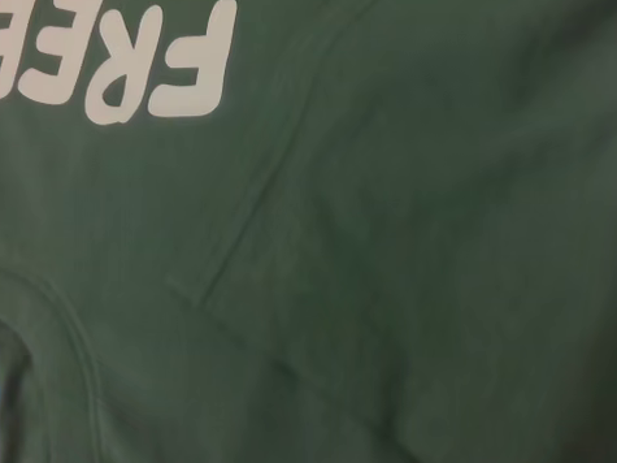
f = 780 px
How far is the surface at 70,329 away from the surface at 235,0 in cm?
It comes to 13.8cm.

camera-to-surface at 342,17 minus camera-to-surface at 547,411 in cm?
The surface at 342,17 is farther by 6.6cm.

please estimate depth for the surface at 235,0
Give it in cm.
Close to 29.8cm.

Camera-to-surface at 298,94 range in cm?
Estimated at 27.1cm.

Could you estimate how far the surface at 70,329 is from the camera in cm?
Approximately 29.8cm.

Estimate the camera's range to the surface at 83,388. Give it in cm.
It's roughly 28.8cm from the lens.

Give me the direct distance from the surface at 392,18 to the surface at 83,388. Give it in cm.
~17.0cm

